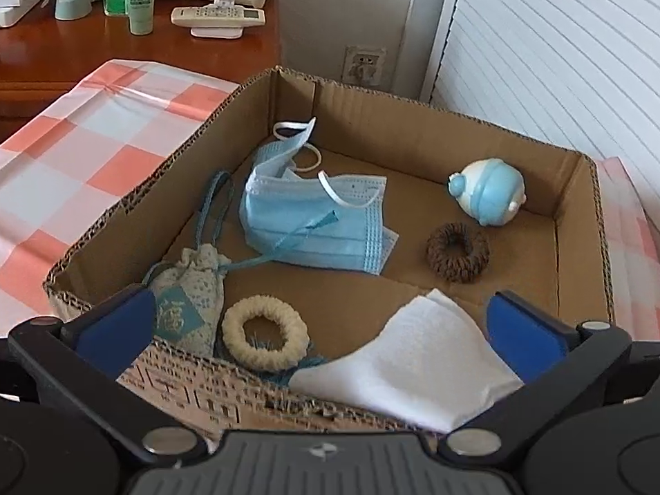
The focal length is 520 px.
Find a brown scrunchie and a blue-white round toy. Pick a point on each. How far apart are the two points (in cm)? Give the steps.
Brown scrunchie: at (457, 243), depth ≈ 33.8 cm
Blue-white round toy: at (486, 193), depth ≈ 34.0 cm
Gap across the image ≈ 4.0 cm
Depth gap = 34.0 - 33.8 = 0.2 cm
Distance = √(gap across the image² + depth gap²) = √(4.0² + 0.2²) = 4.0 cm
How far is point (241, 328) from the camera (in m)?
0.259
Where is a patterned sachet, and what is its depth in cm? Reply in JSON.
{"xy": [189, 301], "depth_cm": 25.3}
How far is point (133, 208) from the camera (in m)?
0.257
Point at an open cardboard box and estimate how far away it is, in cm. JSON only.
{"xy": [583, 225], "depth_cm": 30.8}
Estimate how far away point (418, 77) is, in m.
1.087
